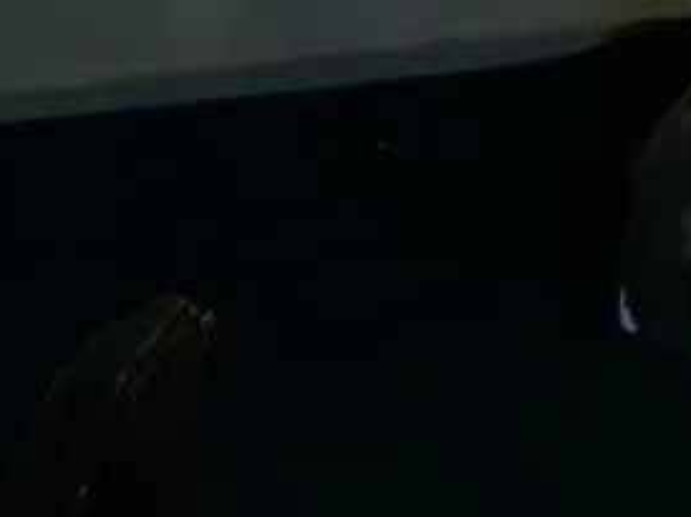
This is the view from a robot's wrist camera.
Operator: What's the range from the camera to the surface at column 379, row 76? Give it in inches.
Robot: Looks like 12.0 in.
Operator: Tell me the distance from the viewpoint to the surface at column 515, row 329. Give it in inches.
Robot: I'd say 12.3 in.
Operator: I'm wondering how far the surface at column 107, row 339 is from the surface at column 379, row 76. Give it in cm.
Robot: Approximately 21.8 cm.
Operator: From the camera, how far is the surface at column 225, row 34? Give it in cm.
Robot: Approximately 29.8 cm.
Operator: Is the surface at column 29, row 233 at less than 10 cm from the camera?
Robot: no
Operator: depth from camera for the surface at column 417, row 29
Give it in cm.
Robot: I'd estimate 30.2 cm.
